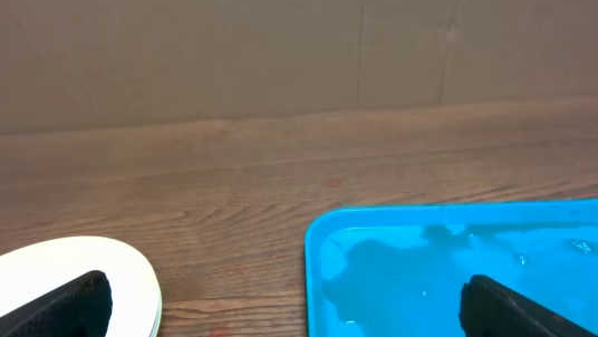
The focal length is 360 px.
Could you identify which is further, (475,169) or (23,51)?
(23,51)

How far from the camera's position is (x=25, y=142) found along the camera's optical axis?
21.95 inches

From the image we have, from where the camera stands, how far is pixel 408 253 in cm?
33.0

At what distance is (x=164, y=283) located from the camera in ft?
1.018

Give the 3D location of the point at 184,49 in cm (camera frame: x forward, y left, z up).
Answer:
(56.5, 18.2, 18.9)

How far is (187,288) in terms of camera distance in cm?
30.6

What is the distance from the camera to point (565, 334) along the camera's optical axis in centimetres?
6.6

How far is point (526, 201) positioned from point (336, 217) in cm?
21.2

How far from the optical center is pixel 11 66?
0.554 metres

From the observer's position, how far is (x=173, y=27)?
548 mm

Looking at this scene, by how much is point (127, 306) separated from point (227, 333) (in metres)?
0.079

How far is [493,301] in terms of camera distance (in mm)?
84

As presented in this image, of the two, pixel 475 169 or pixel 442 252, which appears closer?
pixel 442 252

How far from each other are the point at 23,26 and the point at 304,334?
600mm

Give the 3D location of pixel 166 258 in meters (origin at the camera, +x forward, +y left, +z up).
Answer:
(0.336, 0.124, -0.084)

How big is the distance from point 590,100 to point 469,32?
9.89 inches

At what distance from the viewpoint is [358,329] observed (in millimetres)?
264

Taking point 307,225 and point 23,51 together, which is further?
point 23,51

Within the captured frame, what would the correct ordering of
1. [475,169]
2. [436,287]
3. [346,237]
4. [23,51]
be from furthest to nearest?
[23,51], [475,169], [346,237], [436,287]

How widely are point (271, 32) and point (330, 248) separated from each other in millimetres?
373

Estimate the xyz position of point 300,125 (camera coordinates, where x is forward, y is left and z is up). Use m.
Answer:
(0.582, -0.002, 0.069)

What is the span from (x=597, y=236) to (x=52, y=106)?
0.753 meters

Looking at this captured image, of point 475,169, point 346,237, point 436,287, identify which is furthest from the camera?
point 475,169
